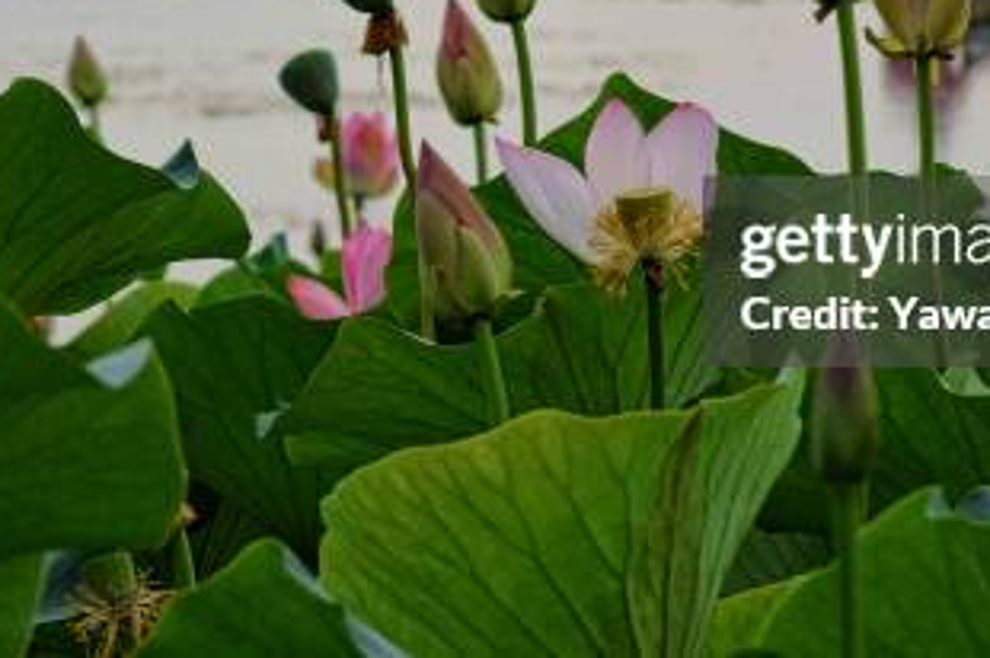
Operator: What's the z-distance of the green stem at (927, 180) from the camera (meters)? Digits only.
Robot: 4.2
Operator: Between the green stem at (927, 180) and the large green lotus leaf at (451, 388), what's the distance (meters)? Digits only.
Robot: 0.4
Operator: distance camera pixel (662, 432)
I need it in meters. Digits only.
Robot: 3.9
